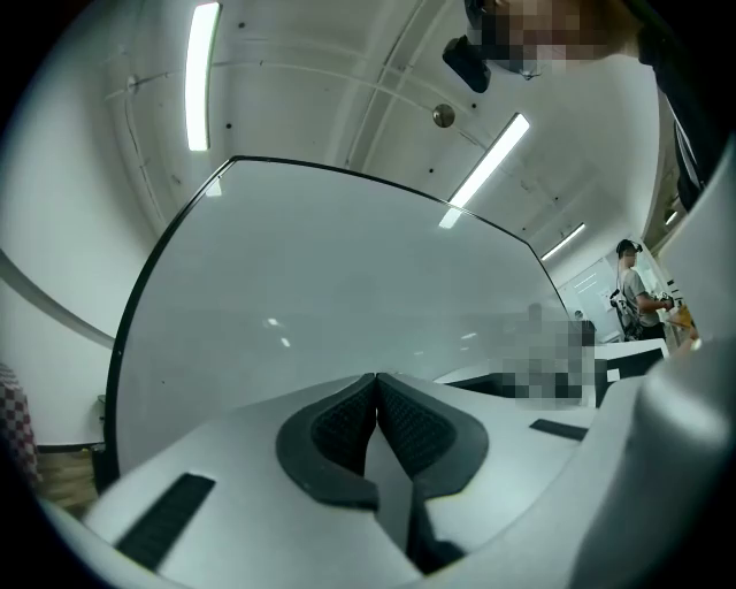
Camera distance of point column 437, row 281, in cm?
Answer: It's roughly 28.7 cm from the lens.
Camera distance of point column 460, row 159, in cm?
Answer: It's roughly 196.4 cm from the lens.
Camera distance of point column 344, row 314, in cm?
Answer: It's roughly 20.2 cm from the lens.
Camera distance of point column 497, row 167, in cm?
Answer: It's roughly 135.4 cm from the lens.
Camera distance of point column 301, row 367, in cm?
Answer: It's roughly 15.8 cm from the lens.
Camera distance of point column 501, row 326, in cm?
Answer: It's roughly 28.5 cm from the lens.
